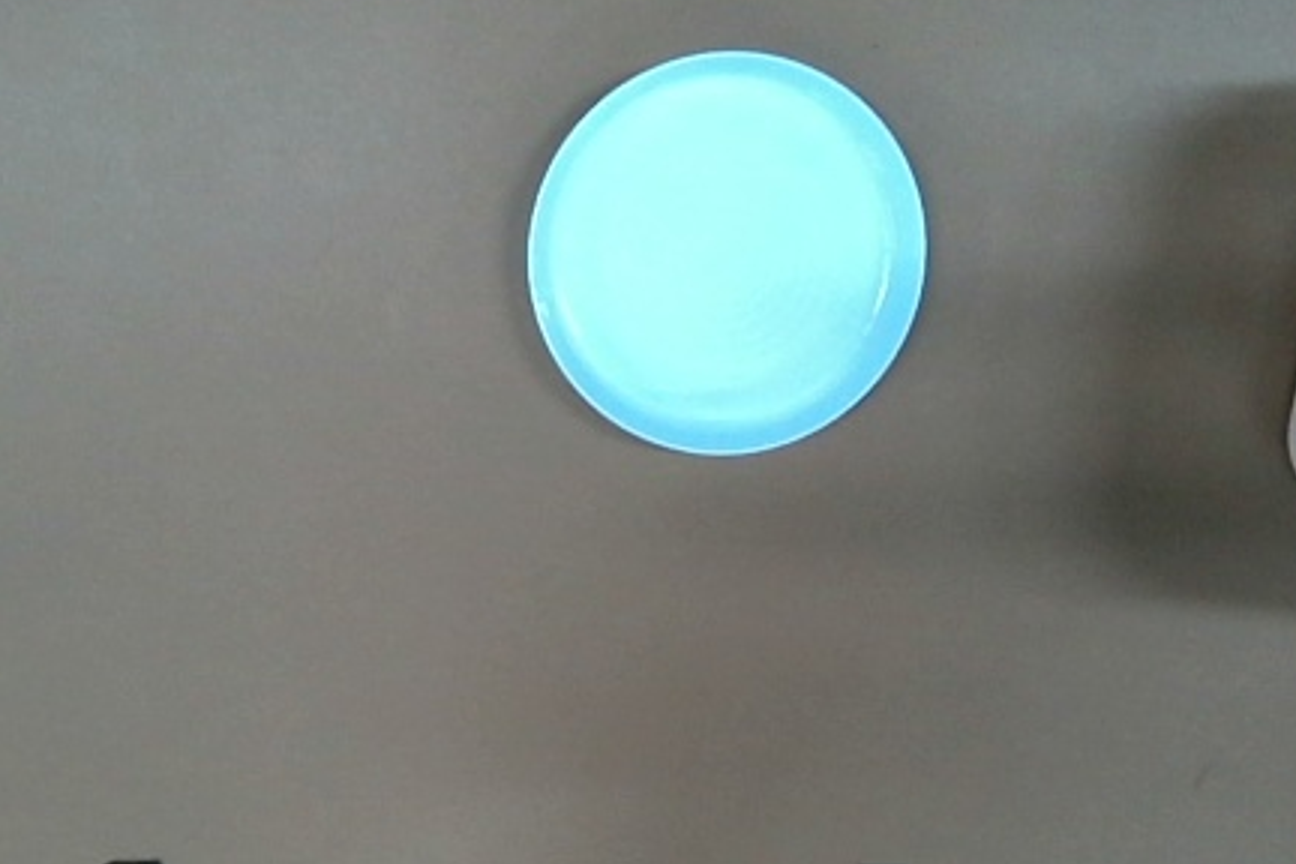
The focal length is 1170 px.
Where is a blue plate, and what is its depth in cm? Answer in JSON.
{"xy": [730, 223], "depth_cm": 55.5}
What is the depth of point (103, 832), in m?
0.64
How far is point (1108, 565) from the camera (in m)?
0.60
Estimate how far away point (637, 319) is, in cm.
56.7
